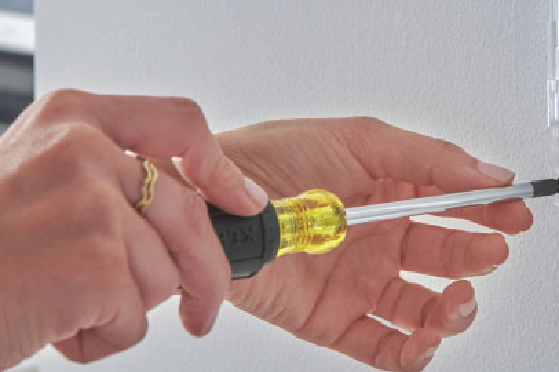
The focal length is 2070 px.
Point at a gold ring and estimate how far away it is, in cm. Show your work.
Position in the image: (146, 185)
Endpoints: (142, 214), (149, 160)
Size in pixels = √((149 − 142)² + (214 − 160)²) = 54 px
True size ≈ 1.9 cm
Depth = focal length × true size / size in pixels = 2070 × 1.9 / 54 = 72.8 cm
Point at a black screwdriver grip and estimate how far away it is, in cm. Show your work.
Position in the image: (247, 239)
Endpoints: (212, 205), (267, 263)
Size in pixels = √((267 − 212)² + (263 − 205)²) = 80 px
True size ≈ 2.9 cm
Depth = focal length × true size / size in pixels = 2070 × 2.9 / 80 = 75.0 cm
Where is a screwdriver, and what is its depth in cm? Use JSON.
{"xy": [332, 221], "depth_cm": 77.2}
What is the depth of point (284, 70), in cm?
99.5
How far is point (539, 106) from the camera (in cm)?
87.5
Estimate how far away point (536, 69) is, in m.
0.87
